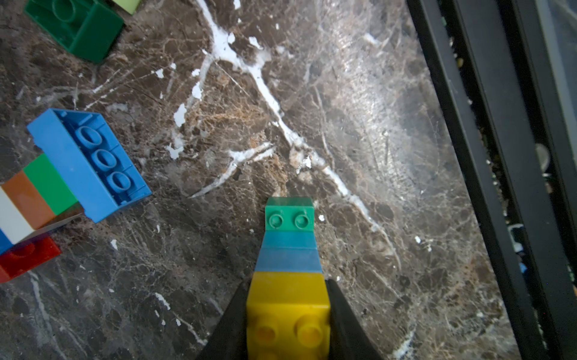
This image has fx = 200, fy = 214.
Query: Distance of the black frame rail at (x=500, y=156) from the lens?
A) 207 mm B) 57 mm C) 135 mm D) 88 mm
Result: C
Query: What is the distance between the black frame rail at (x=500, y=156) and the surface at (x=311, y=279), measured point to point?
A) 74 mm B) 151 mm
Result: B
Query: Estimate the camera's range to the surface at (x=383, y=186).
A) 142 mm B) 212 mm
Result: A
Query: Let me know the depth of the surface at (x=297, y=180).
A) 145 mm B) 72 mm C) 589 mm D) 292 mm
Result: A
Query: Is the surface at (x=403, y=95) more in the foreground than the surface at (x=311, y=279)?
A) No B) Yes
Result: A
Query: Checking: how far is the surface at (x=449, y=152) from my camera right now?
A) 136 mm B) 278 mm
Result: A
